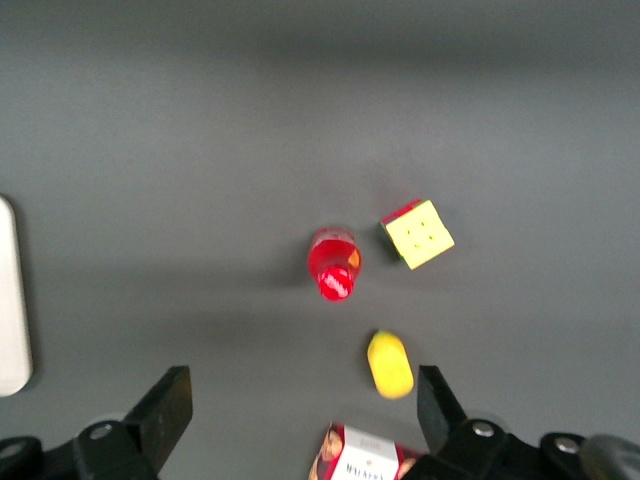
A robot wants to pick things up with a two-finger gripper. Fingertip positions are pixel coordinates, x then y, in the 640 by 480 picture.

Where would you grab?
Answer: [[299, 291], [370, 254]]

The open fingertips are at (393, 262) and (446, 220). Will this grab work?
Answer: Yes

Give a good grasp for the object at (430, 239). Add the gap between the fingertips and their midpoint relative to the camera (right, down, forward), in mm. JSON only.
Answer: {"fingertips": [[384, 248], [442, 214]], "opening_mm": 78, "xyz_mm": [104, -10, 452]}

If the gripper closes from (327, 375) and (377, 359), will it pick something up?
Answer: No

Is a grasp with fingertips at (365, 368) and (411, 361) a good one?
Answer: Yes

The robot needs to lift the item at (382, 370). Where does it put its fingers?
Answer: [[362, 368], [413, 354]]

